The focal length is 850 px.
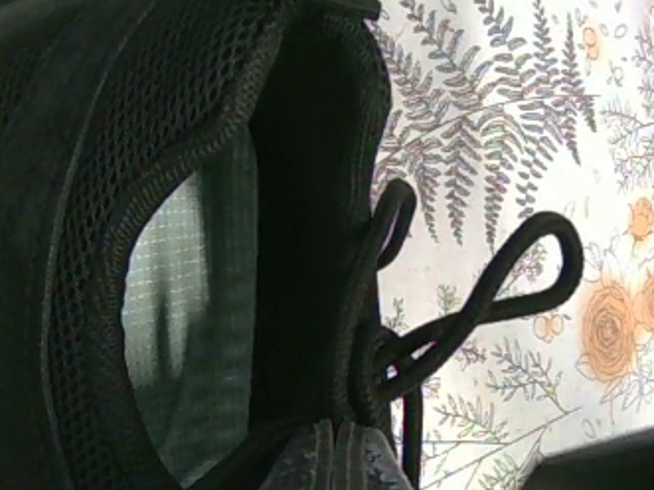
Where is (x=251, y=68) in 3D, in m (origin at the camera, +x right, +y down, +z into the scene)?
(-0.010, -0.023, 0.118)

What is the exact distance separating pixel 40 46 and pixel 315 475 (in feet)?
0.266

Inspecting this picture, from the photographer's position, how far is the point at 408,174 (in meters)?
0.292

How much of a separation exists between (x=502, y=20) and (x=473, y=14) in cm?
1.7

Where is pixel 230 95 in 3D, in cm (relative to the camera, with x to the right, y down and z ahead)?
(-1.3, -2.0, 11.7)

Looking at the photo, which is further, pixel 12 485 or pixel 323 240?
pixel 323 240

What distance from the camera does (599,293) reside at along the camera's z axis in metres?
0.360

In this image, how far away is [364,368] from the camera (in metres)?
0.147

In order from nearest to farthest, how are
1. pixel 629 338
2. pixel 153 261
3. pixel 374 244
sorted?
pixel 374 244
pixel 153 261
pixel 629 338

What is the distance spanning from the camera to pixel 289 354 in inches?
6.94

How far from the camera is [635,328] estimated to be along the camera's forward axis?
37.6cm

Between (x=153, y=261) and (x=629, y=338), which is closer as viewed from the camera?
(x=153, y=261)

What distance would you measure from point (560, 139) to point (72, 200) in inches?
10.24

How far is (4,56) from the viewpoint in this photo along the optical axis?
14.6 centimetres

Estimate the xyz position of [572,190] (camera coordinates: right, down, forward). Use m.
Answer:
(0.101, -0.022, 0.351)

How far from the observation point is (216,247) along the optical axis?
7.28 inches

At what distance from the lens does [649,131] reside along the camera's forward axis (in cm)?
38.9

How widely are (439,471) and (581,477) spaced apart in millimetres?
138

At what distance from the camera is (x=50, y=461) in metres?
0.126

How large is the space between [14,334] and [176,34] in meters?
0.050

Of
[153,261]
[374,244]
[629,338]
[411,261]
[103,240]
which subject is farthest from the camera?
[629,338]

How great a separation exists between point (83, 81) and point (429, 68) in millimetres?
192

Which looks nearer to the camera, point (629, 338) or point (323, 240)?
point (323, 240)
